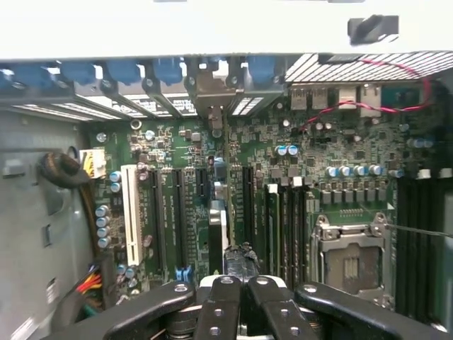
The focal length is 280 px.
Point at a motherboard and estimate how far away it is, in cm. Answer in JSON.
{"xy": [299, 194], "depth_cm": 24.8}
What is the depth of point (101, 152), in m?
0.235
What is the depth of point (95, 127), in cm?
23.9
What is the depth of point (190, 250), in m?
0.253
